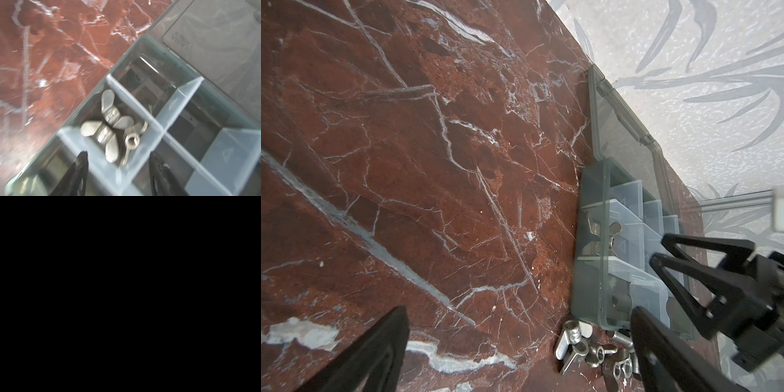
the smoky lid @ (241, 53) left/right from fingers: 186 millimetres to the right.
fingertip plane to the smoky lid @ (241, 53): 132 millimetres.
